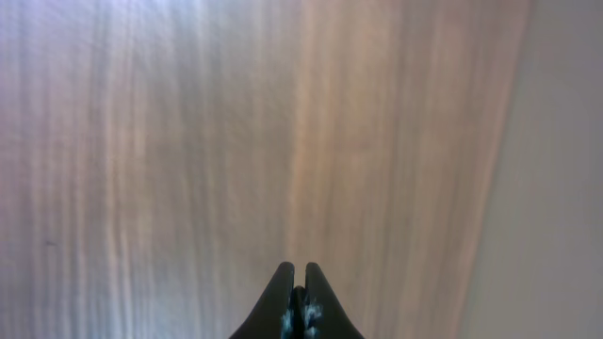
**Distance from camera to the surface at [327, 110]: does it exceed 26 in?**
No

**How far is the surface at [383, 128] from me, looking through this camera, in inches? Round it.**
It's 13 in away.

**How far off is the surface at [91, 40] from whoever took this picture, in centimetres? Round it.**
Roughly 19 cm from the viewpoint.

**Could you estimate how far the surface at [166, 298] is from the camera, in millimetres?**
Its depth is about 250 mm.

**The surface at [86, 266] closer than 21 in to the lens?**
Yes

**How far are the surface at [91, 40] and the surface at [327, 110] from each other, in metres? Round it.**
About 0.19 m apart.

